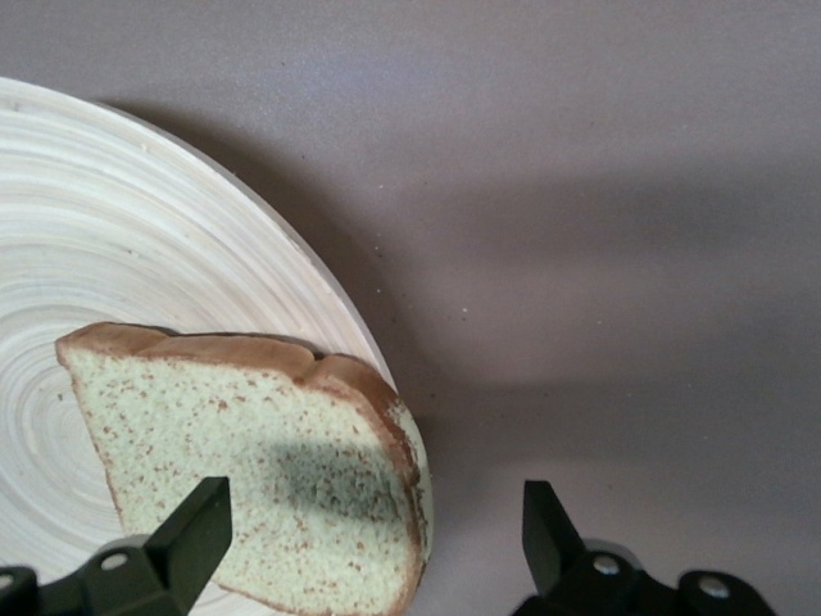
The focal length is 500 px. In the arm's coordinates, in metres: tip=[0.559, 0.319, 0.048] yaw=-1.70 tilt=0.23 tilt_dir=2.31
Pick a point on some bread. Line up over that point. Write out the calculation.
Bread: pixel (317, 445)
Going straight down, the gripper lands at: (381, 490)
Error right in the image: about -0.019 m
Error up in the image: about 0.018 m
Image right, in the arm's axes = (cos(yaw), sin(yaw)) = (cos(-1.70), sin(-1.70)) = (-0.129, -0.992)
Image up, in the arm's axes = (-sin(yaw), cos(yaw)) = (0.992, -0.129)
Move = error right * image right + error up * image up = -0.019 * (-0.129, -0.992) + 0.018 * (0.992, -0.129) = (0.020, 0.017) m
Goal = tip + move = (0.559, 0.319) + (0.020, 0.017) = (0.579, 0.336) m
Length of the move = sqrt(0.020^2 + 0.017^2) = 0.026 m
Already lined up (within 0.02 m)? 0.026 >= 0.02, so no
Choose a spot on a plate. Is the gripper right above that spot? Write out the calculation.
Plate: pixel (126, 227)
Going straight down, the gripper lands at: (381, 490)
Error right in the image: about -0.093 m
Error up in the image: about 0.084 m
Image right, in the arm's axes = (cos(yaw), sin(yaw)) = (cos(-1.70), sin(-1.70)) = (-0.129, -0.992)
Image up, in the arm's axes = (-sin(yaw), cos(yaw)) = (0.992, -0.129)
Move = error right * image right + error up * image up = -0.093 * (-0.129, -0.992) + 0.084 * (0.992, -0.129) = (0.095, 0.081) m
Goal = tip + move = (0.559, 0.319) + (0.095, 0.081) = (0.654, 0.400) m
Length of the move = sqrt(0.095^2 + 0.081^2) = 0.125 m
Lined up (within 0.02 m)? 0.125 >= 0.02, so no
